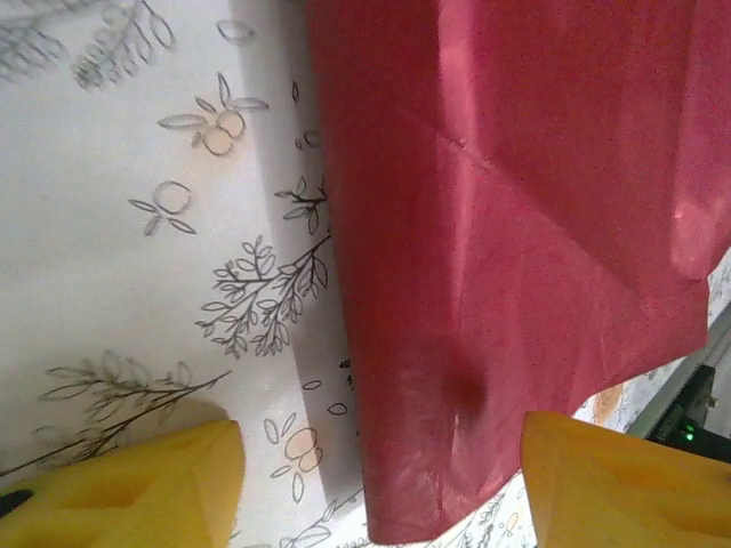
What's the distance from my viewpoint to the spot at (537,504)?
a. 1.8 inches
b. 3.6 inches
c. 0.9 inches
b
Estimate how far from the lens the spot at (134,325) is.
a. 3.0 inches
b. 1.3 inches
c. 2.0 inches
a
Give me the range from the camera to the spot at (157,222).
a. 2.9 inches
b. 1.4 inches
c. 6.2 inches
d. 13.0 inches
a
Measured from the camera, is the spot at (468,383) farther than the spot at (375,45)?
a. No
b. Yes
b
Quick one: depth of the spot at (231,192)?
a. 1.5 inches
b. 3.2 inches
b
